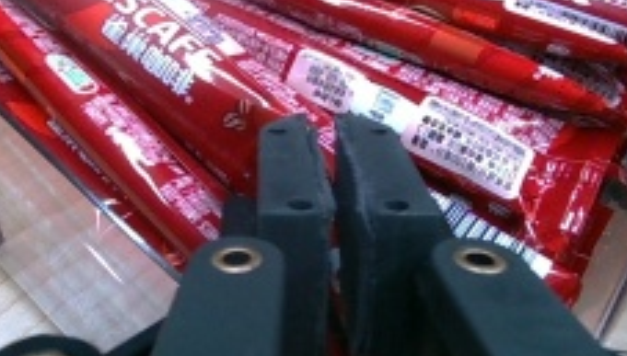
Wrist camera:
**Quick one: depth of the spot at pixel (484, 315)? Reply in plain English.**
64 mm or so.

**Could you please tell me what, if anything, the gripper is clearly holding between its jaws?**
Nothing that can be seen.

**Find the distance between the spot at pixel (167, 150) and the camera. Reply in plain English.**
About 105 mm from the camera.

**How much distance separates the camera from the red coffee sticks at (258, 37)? Reply in plain English.**
138 mm from the camera.

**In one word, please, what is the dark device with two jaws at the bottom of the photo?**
Gripper

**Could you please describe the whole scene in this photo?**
A dark gripper with two jaws reaches in from the bottom of the view, over a pile of shiny red packets with white printing and pale label panels. The packets seem to sit in a clear container, with a light surface visible at the lower left.

**How much larger is the depth of the spot at pixel (6, 246) than that of the spot at pixel (122, 180)? Reply in plain English.**
The gap is 58 mm.

